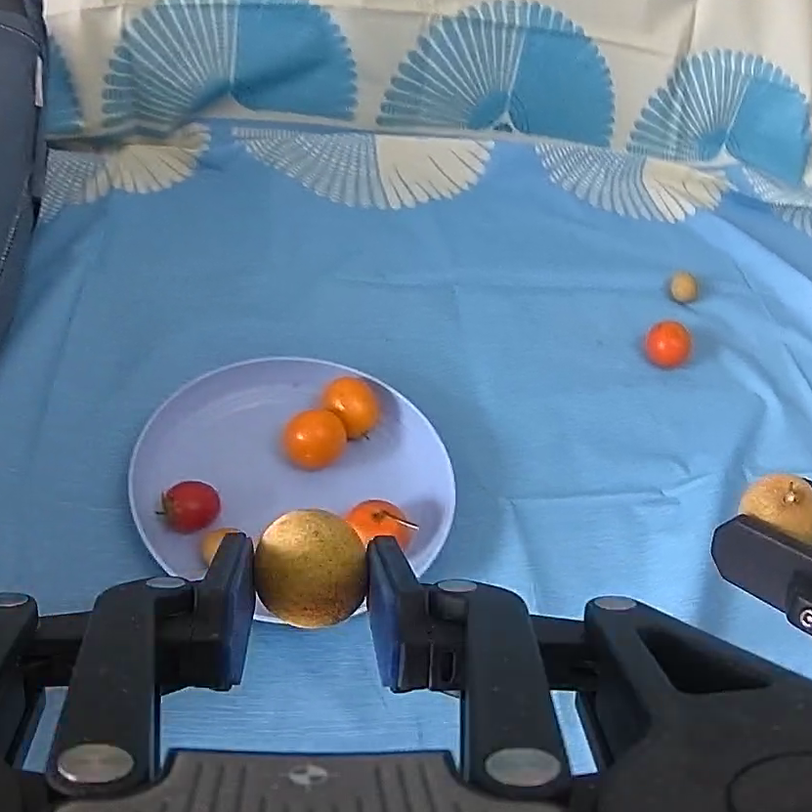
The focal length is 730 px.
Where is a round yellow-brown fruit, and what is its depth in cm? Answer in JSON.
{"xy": [311, 579], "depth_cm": 13.1}
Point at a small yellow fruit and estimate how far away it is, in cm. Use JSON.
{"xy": [684, 286], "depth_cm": 57.0}
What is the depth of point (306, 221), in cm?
62.2
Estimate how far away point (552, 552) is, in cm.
41.4
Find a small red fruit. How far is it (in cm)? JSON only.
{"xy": [191, 506], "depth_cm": 39.7}
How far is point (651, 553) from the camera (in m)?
0.412
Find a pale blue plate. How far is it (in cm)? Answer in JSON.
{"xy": [179, 448], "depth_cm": 44.1}
